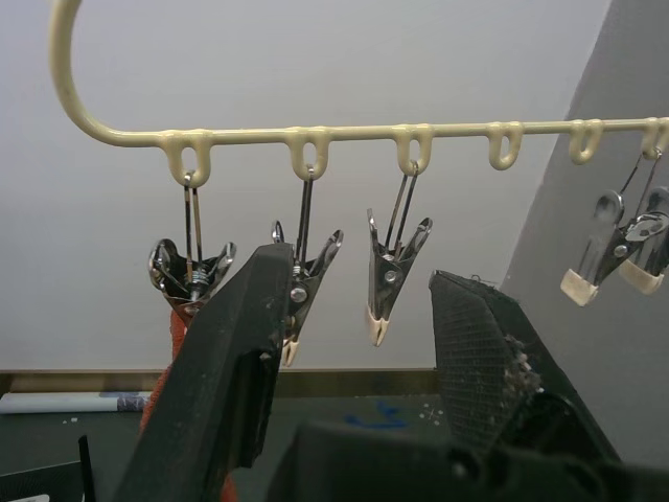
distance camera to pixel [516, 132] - 22 cm
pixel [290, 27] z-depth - 61 cm
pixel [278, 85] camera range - 65 cm
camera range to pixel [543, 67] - 72 cm
